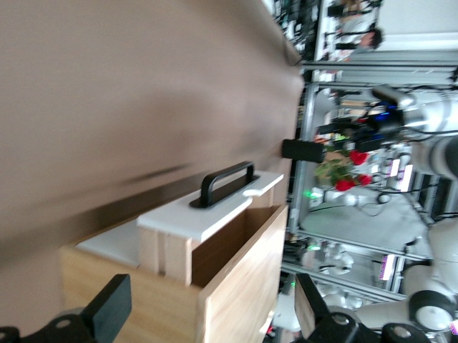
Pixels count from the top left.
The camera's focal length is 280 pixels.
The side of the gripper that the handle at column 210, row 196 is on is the left.
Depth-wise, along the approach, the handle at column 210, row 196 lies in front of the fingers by 19.3 cm.
